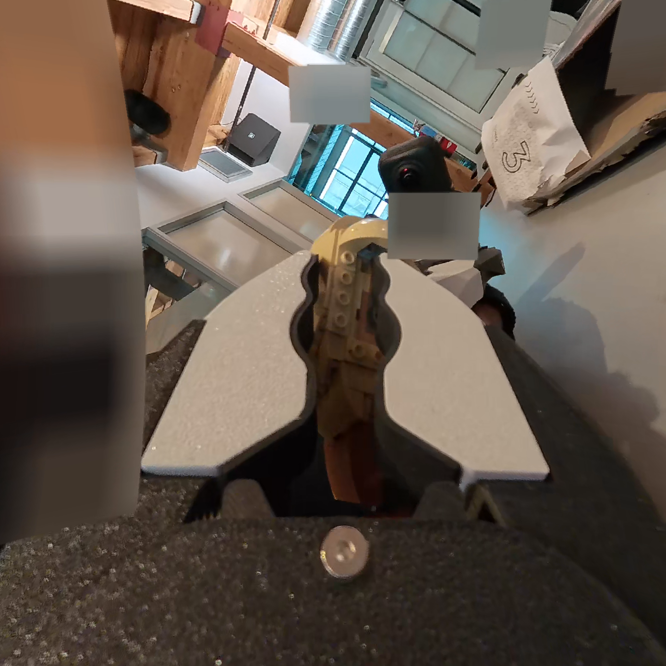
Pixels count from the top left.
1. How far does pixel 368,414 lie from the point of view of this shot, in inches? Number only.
5.1
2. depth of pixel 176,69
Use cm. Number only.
303.3
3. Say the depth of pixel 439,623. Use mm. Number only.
48
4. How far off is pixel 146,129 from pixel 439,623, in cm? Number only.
398.3
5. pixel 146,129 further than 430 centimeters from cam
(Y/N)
N
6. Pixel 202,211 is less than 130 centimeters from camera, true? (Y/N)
N
